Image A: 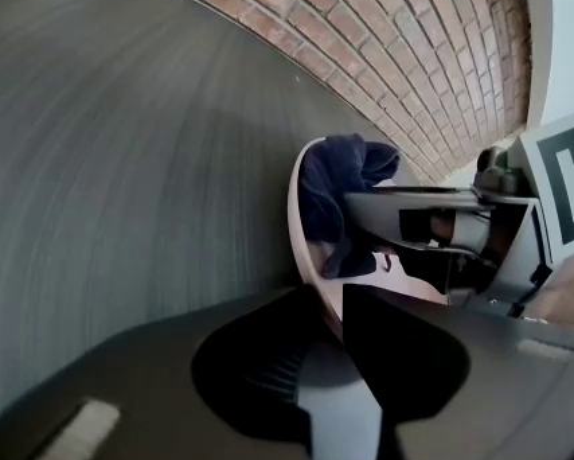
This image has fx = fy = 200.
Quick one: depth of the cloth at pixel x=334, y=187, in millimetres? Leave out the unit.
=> 145
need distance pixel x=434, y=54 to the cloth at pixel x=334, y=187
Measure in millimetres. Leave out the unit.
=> 623
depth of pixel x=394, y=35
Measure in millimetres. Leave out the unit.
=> 308
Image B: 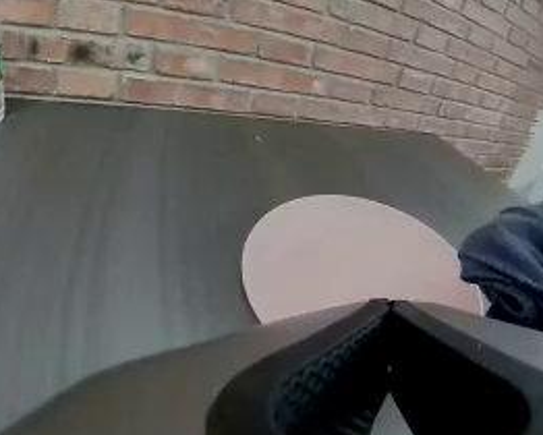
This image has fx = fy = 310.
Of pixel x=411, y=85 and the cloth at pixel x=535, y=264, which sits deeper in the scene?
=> pixel x=411, y=85
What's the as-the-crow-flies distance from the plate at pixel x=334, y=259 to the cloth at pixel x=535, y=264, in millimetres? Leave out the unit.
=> 249
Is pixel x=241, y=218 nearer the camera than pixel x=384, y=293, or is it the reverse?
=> pixel x=384, y=293
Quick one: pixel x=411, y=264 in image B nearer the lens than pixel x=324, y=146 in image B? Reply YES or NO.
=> YES.
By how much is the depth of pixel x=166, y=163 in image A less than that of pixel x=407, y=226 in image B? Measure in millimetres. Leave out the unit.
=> 265
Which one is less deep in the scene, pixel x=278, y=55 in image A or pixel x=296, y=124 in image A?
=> pixel x=296, y=124 in image A
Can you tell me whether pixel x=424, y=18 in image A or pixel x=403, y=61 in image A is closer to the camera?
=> pixel x=424, y=18 in image A
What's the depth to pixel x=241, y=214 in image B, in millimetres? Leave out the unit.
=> 405
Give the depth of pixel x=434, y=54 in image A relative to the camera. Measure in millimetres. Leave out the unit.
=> 341
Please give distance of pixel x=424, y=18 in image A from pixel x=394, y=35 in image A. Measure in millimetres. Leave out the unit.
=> 98
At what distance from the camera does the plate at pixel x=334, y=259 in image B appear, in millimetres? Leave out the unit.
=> 353
